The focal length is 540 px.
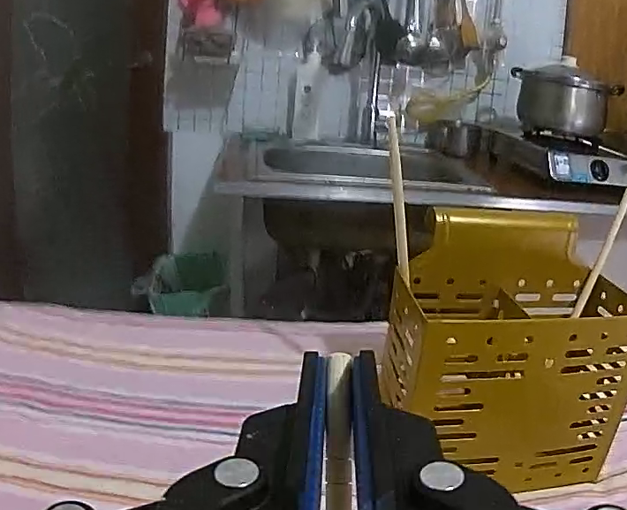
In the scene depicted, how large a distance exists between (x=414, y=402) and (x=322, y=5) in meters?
1.304

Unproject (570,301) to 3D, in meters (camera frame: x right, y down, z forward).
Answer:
(0.179, 0.034, 0.352)

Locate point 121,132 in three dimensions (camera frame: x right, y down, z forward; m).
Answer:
(-0.570, -0.358, 1.517)

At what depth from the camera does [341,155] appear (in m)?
1.334

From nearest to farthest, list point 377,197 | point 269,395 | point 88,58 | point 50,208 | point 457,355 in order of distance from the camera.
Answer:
point 457,355 < point 269,395 < point 377,197 < point 88,58 < point 50,208

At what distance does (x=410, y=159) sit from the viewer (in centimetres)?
134.1

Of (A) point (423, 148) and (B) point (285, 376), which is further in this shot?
(A) point (423, 148)

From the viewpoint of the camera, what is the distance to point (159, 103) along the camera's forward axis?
1492 millimetres

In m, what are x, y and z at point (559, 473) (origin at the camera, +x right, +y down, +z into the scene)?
(0.159, 0.145, 0.312)

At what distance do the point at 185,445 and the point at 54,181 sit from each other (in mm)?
1460

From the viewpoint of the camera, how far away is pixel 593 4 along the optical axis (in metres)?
1.462

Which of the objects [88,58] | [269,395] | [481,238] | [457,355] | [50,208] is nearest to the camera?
[457,355]

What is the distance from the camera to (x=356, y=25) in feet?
4.347

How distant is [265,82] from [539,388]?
1351mm

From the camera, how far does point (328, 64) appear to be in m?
1.428

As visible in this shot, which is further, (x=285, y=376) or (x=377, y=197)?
(x=377, y=197)

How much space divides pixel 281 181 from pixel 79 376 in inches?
27.42

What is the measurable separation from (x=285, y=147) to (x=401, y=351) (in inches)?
44.43

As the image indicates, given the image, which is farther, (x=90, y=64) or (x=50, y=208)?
(x=50, y=208)

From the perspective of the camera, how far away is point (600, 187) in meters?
1.169

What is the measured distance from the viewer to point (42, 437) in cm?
31.8

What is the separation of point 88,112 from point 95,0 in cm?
33.5

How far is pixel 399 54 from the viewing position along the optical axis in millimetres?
1359
